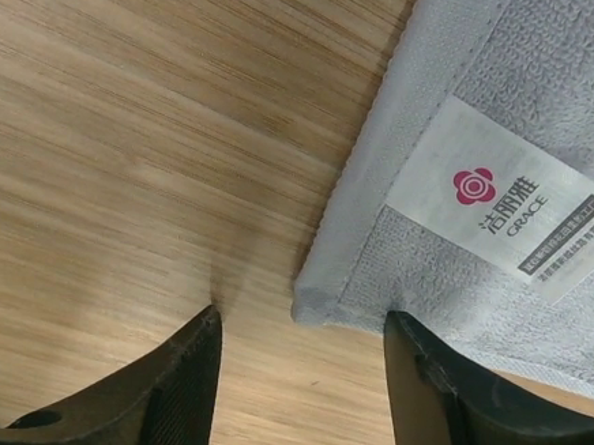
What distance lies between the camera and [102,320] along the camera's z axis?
151 mm

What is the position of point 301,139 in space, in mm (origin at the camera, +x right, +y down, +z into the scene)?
(1, -18, 120)

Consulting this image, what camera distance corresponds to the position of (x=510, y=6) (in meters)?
0.10

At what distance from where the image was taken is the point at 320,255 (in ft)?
0.46

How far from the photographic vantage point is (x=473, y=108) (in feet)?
0.38

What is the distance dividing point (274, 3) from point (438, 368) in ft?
0.25

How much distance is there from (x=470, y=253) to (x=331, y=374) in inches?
2.39

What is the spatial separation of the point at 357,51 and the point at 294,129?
2.1cm

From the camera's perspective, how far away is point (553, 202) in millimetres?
129

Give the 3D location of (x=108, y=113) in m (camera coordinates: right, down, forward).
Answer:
(-0.040, -0.023, 0.116)

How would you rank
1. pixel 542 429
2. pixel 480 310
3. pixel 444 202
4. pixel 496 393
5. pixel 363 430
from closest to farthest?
pixel 542 429
pixel 496 393
pixel 444 202
pixel 480 310
pixel 363 430

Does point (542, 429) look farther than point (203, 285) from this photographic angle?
No

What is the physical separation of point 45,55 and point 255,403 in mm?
120

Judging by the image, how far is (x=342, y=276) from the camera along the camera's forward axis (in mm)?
143

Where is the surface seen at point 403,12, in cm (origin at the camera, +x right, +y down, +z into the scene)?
(2.1, -4.1, 10.6)

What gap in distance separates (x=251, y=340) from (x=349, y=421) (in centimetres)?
5.3

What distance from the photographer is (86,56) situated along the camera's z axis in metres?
0.11

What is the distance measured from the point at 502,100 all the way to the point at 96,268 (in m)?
0.11

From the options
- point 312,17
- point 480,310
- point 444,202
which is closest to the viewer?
point 312,17

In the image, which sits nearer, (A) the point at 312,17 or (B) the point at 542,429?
(B) the point at 542,429

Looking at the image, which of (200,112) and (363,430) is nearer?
(200,112)

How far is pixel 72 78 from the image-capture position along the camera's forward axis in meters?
0.11

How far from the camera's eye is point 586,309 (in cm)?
15.2
